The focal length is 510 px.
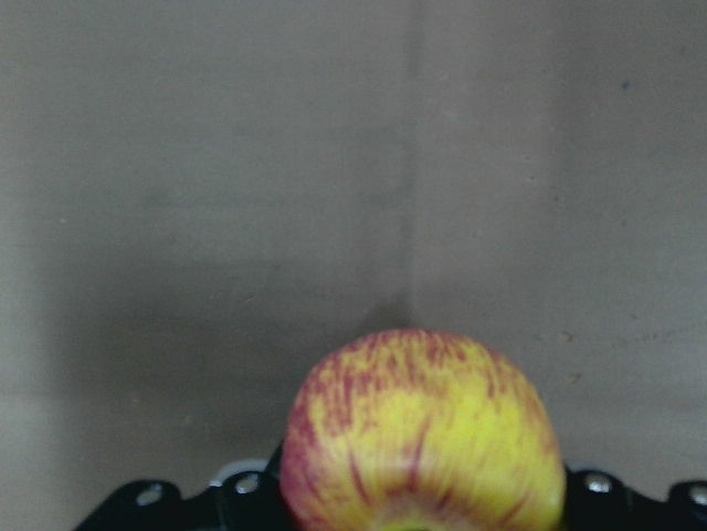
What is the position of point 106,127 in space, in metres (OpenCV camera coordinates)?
(-0.071, -0.038, 0.143)

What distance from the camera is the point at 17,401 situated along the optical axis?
15.6cm

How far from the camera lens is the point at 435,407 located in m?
0.102

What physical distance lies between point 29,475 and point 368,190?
0.454 ft

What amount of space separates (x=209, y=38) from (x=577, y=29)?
0.101 metres

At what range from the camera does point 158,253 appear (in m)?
0.149

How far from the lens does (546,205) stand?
0.146 m

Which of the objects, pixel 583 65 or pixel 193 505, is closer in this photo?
pixel 193 505

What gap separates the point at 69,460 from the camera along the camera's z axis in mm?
159

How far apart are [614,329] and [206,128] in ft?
0.434

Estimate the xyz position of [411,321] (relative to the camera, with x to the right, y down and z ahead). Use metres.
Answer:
(0.016, 0.017, 0.152)

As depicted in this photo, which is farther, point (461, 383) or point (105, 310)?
point (105, 310)

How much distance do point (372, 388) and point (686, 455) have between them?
0.116 meters

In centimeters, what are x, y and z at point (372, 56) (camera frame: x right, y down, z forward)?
(0.4, -5.7, 14.0)

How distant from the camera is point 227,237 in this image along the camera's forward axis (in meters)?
0.148

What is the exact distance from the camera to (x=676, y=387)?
0.508 ft

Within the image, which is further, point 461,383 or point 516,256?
point 516,256

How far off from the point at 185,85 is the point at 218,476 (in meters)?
0.116

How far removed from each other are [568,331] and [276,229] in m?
0.091

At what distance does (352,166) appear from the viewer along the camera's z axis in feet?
0.475

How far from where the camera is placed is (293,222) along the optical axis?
0.483 feet
